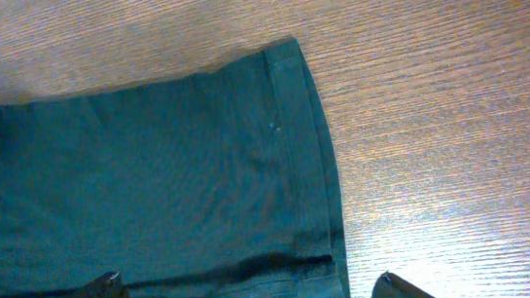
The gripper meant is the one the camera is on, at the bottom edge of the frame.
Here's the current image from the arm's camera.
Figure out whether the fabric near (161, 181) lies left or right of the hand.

Confirmed: left.

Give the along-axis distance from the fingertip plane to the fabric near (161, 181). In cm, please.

14.7cm ahead.

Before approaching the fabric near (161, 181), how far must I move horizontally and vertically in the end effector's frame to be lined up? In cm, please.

Move 6.8cm to the left and 3.5cm down.

